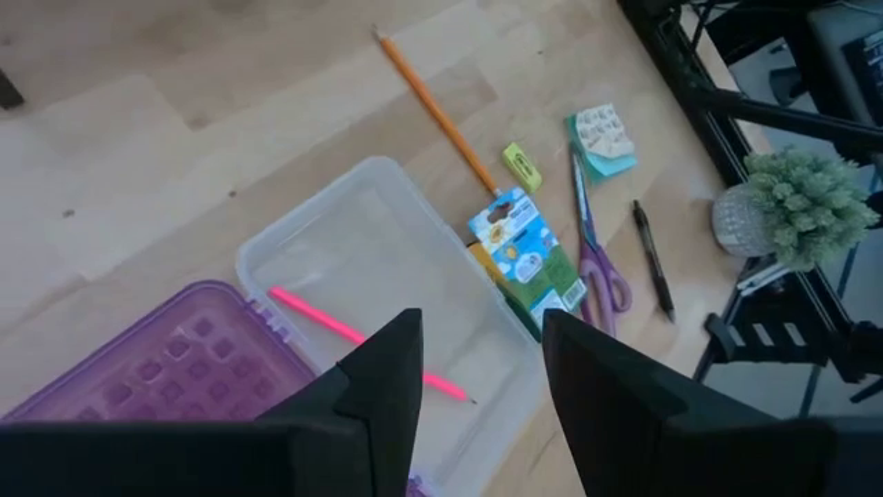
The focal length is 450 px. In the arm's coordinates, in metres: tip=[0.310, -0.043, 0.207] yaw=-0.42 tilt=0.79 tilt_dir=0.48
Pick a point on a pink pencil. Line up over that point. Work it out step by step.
Pink pencil: pixel (329, 325)
Spot straight below the gripper: (297, 350)
Error right in the image ≈ 0.026 m
Error up in the image ≈ 0.017 m
Image right, in the arm's axes = (cos(yaw), sin(yaw)) = (cos(-0.42), sin(-0.42)) = (0.913, -0.408)
Image up, in the arm's axes = (-sin(yaw), cos(yaw)) = (0.408, 0.913)
Move = error right * image right + error up * image up = 0.026 * (0.913, -0.408) + 0.017 * (0.408, 0.913) = (0.031, 0.005) m
Target = tip + move = (0.310, -0.043) + (0.031, 0.005) = (0.341, -0.038) m
Distance to move = sqrt(0.031^2 + 0.005^2) = 0.031 m
Lined up to begin with (within 0.02 m)? 0.031 >= 0.02, so no
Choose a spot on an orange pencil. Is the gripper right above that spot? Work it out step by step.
Orange pencil: pixel (391, 49)
Spot straight below the gripper: (297, 350)
Error right in the image ≈ 0.065 m
Error up in the image ≈ 0.247 m
Image right, in the arm's axes = (cos(yaw), sin(yaw)) = (cos(-0.42), sin(-0.42)) = (0.913, -0.408)
Image up, in the arm's axes = (-sin(yaw), cos(yaw)) = (0.408, 0.913)
Move = error right * image right + error up * image up = 0.065 * (0.913, -0.408) + 0.247 * (0.408, 0.913) = (0.160, 0.199) m
Target = tip + move = (0.310, -0.043) + (0.160, 0.199) = (0.470, 0.156) m
Distance to move = sqrt(0.160^2 + 0.199^2) = 0.255 m
Lined up (within 0.02 m)? 0.255 >= 0.02, so no
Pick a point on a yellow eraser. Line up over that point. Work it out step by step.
Yellow eraser: pixel (516, 159)
Spot straight below the gripper: (297, 350)
Error right in the image ≈ 0.192 m
Error up in the image ≈ 0.177 m
Image right, in the arm's axes = (cos(yaw), sin(yaw)) = (cos(-0.42), sin(-0.42)) = (0.913, -0.408)
Image up, in the arm's axes = (-sin(yaw), cos(yaw)) = (0.408, 0.913)
Move = error right * image right + error up * image up = 0.192 * (0.913, -0.408) + 0.177 * (0.408, 0.913) = (0.248, 0.083) m
Target = tip + move = (0.310, -0.043) + (0.248, 0.083) = (0.558, 0.040) m
Distance to move = sqrt(0.248^2 + 0.083^2) = 0.262 m
Lined up to begin with (within 0.02 m)? 0.262 >= 0.02, so no
